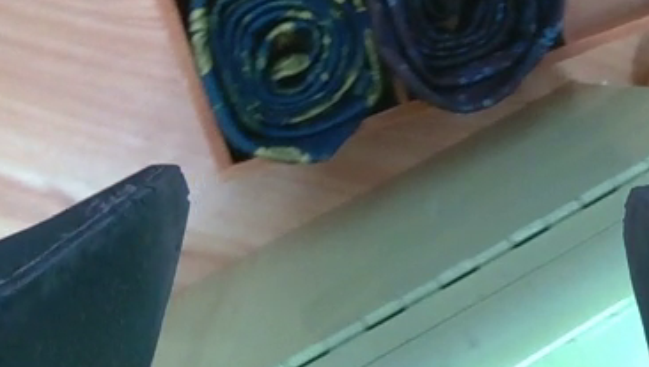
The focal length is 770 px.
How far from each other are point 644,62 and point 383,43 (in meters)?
0.18

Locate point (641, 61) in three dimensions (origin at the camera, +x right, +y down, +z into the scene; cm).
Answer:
(17.3, -6.6, 39.9)

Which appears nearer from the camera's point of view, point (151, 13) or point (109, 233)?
point (109, 233)

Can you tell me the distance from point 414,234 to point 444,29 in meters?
0.13

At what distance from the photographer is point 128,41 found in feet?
1.25

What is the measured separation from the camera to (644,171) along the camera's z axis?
0.739ft

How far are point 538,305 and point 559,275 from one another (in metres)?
0.01

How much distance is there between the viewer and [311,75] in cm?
34.9

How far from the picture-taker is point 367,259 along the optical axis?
0.28 meters

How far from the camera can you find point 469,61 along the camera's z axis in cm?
34.5

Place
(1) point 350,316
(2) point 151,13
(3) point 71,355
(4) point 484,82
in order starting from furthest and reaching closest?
(2) point 151,13, (4) point 484,82, (1) point 350,316, (3) point 71,355

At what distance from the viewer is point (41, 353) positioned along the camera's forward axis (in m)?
0.10

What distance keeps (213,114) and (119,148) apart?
0.250 ft

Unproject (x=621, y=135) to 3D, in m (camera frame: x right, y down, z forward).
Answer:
(0.104, -0.016, 0.259)

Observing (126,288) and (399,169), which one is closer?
(126,288)

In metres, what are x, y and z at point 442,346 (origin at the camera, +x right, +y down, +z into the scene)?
(0.032, 0.043, 0.209)

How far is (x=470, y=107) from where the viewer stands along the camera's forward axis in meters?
0.32

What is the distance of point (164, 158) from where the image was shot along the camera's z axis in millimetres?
390

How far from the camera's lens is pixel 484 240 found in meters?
0.24

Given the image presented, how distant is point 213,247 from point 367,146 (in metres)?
0.09

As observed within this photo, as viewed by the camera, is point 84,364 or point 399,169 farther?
point 399,169

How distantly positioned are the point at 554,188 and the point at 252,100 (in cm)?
15.0

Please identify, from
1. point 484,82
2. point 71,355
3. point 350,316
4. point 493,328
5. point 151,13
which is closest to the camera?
point 71,355
